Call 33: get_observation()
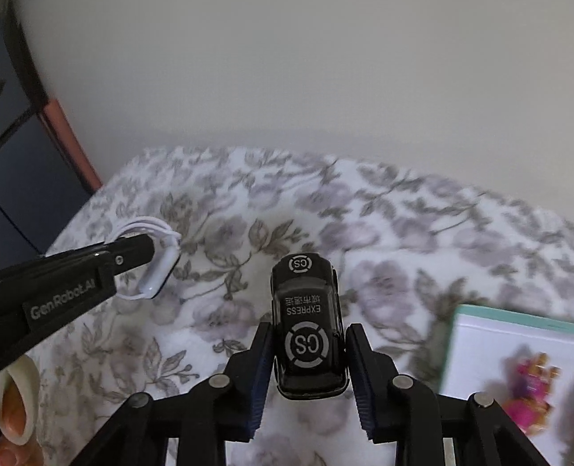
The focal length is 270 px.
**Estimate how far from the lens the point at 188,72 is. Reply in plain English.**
That's 465 mm.

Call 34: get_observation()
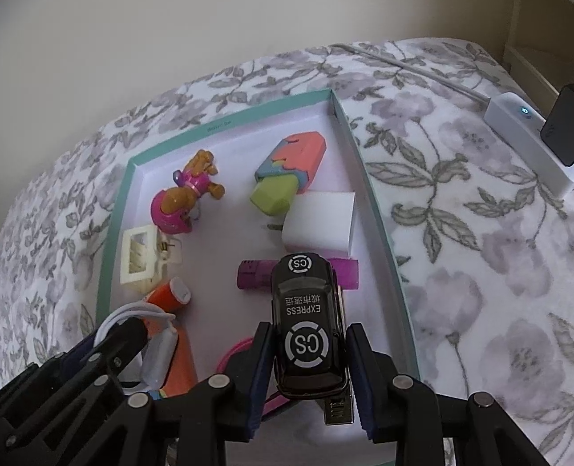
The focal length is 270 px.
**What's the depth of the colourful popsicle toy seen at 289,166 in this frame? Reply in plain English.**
168 mm, roughly.

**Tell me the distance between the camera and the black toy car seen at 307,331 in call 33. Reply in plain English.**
Estimated at 105 mm.

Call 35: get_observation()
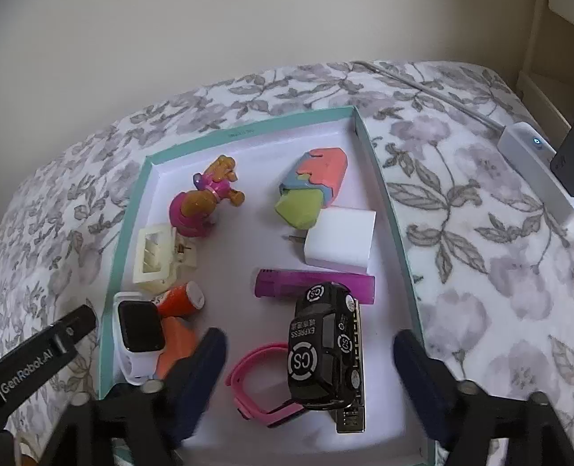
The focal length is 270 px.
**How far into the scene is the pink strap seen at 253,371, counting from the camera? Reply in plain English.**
The camera is 163 mm from the pink strap seen at 253,371.

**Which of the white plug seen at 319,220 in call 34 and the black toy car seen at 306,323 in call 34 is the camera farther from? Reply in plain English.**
The white plug is further.

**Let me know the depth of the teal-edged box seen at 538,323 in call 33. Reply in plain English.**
155 mm.

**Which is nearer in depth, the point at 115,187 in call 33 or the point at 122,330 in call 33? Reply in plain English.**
Going with the point at 122,330 in call 33.

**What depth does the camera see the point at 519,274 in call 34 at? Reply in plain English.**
Maybe 139 mm.

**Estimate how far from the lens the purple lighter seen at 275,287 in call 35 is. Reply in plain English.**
It's 179 mm away.

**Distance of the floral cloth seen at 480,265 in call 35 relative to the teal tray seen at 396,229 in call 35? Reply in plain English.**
The distance is about 77 mm.

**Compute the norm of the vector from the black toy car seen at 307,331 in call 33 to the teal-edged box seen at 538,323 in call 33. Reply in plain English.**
roughly 223 mm

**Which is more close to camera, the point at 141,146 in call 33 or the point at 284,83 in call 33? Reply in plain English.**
The point at 284,83 in call 33, I think.

